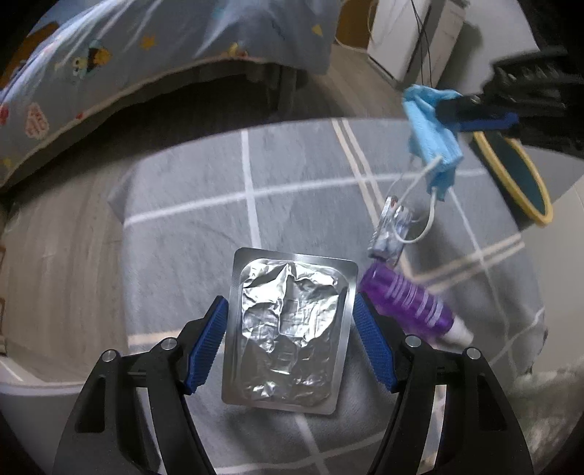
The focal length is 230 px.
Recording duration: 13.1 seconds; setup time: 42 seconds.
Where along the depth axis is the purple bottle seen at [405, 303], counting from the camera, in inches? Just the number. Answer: 5.9
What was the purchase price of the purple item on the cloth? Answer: The photo cannot show its price.
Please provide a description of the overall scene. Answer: A grey cloth with pale crossing lines covers a surface on which a shiny silver item, a purple object with a white end and a light blue item with white loops can be seen. Dark gripper fingers extend into the view from the lower edge, and another dark gripper is visible at the upper right. A patterned grey fabric hangs in the upper left, beside a brownish floor.
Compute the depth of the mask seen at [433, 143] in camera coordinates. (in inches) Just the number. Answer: 4.7
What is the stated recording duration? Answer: 13.1 seconds.
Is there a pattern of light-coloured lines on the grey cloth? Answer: Yes, there is.
